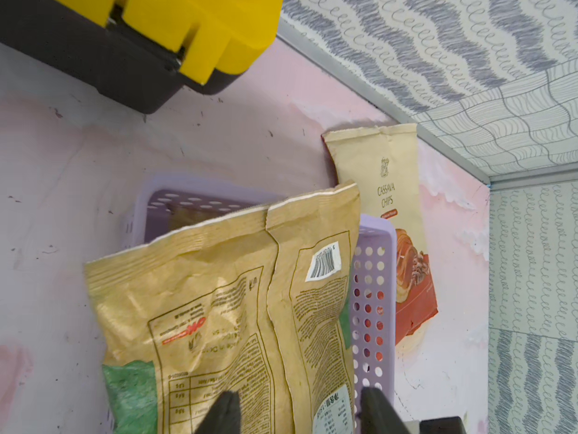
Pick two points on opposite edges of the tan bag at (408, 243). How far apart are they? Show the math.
Physical size ≈ 30.4 cm
Edge pixels: (368, 128), (434, 314)
Apparent size = √((434 − 368)² + (314 − 128)²) = 197 px
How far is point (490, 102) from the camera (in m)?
0.502
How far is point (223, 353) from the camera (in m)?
0.188
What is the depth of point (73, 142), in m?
0.227
